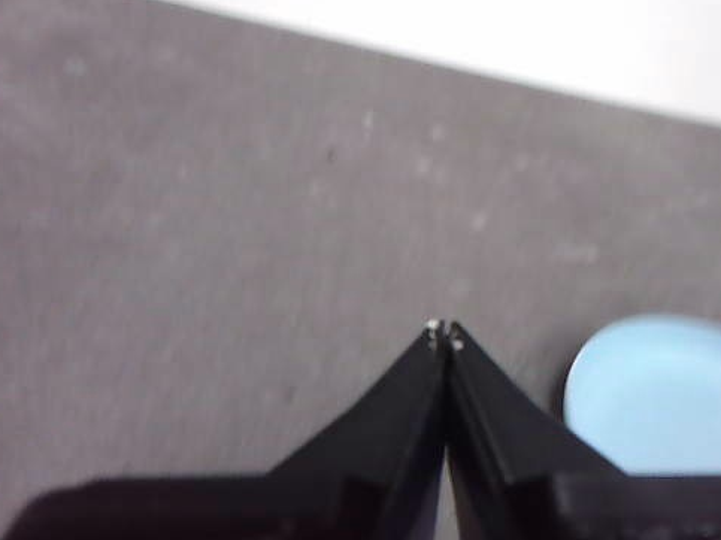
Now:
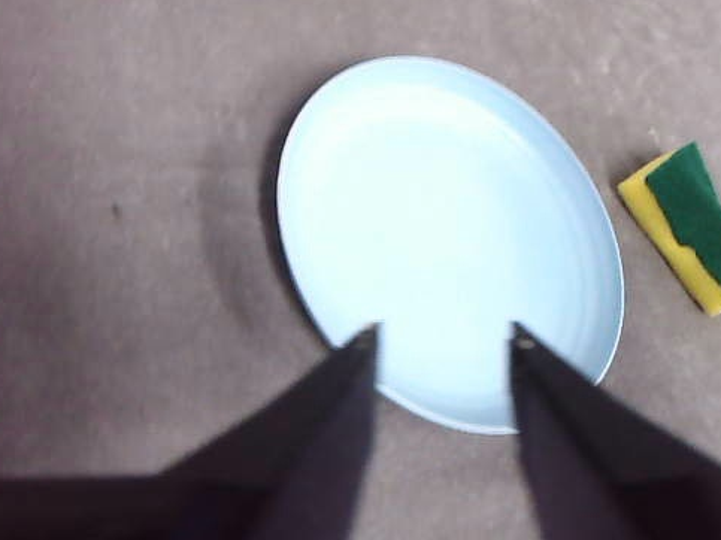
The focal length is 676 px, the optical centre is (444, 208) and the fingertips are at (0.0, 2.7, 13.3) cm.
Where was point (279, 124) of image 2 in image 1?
[562, 369]
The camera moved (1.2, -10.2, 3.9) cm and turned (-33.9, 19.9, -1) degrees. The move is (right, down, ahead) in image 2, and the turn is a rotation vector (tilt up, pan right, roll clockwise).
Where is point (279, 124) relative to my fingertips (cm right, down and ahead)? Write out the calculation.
In image 1: (562, 369)
Lens distortion: small
Corrected for the turn = (562, 369) rotated by (33.9, -19.9, 1) degrees = (318, -49)
Parallax in y = -49 - 124 = -173 px
Pixels from centre = -49 - 208 = -257 px
Depth = (focal length × move down - pixels from centre × move ahead) / parallax = (676 × (-10.2) - (-257) × 3.9) / (-173) = (-6895.2 - (-1002.3)) / (-173) = -5892.9 / (-173) = 34.1 cm
Right of the camera = (x - centre x) × depth / focal length = (279 - 444) × 34.1 / 676 = -8.3 cm
Down from the camera = (y - centre y) × depth / focal length = (124 - 208) × 34.1 / 676 = -4.2 cm
Offset = (right, down, depth) - fingertips = (-8.3, -4.2, 34.1) - (0.0, 2.7, 13.3) = (-8.3, -6.9, 20.8) cm
Between the fingers? no
